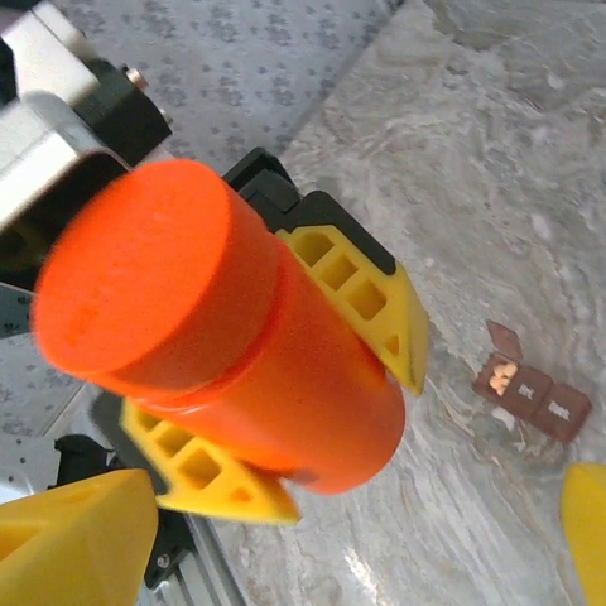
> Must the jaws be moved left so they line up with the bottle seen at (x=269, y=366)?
Yes.
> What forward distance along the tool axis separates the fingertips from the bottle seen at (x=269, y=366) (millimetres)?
19 mm.
